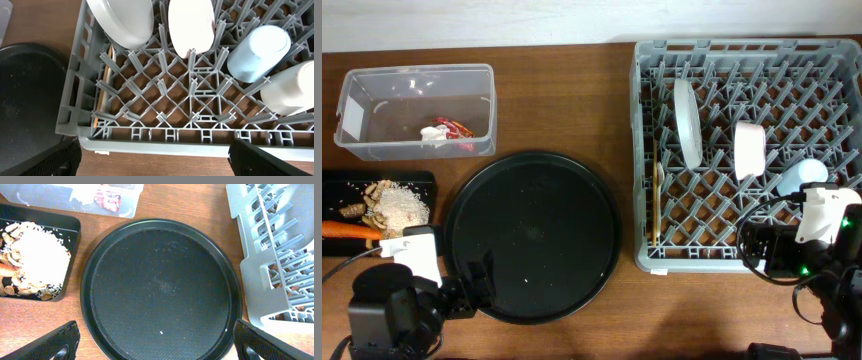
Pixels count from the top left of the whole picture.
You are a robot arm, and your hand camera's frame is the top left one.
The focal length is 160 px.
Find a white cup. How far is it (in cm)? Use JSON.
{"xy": [292, 90], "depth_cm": 22.2}
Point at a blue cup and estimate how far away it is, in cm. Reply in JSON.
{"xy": [257, 53], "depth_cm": 23.0}
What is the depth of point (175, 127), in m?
0.32
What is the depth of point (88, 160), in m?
0.33
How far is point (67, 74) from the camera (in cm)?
27.6
